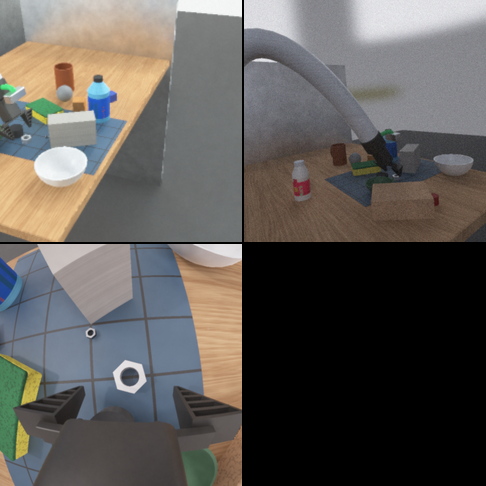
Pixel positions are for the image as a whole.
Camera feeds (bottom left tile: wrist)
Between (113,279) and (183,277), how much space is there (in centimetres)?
10.0

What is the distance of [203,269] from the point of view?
0.145m

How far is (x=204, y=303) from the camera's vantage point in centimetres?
14.0

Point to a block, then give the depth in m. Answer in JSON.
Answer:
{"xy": [92, 274], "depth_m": 0.088}

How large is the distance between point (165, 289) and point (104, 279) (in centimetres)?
8.1

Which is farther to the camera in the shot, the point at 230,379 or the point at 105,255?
the point at 230,379

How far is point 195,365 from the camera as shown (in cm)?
13.2

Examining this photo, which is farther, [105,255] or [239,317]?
[239,317]

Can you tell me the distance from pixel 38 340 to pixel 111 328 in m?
0.088

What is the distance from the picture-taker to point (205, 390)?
0.129m

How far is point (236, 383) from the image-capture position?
12.5 centimetres

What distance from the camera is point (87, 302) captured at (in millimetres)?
113

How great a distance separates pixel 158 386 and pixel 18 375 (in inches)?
5.38

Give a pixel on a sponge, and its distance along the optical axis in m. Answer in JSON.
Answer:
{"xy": [1, 401], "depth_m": 0.119}

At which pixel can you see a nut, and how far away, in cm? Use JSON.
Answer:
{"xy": [89, 330], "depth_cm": 14.5}

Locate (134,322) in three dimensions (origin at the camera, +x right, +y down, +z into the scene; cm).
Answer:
(1.3, -4.3, 14.4)

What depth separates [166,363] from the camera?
0.136 metres

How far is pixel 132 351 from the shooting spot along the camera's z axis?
0.141 m

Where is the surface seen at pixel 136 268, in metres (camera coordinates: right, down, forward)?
(0.017, -0.118, 0.153)
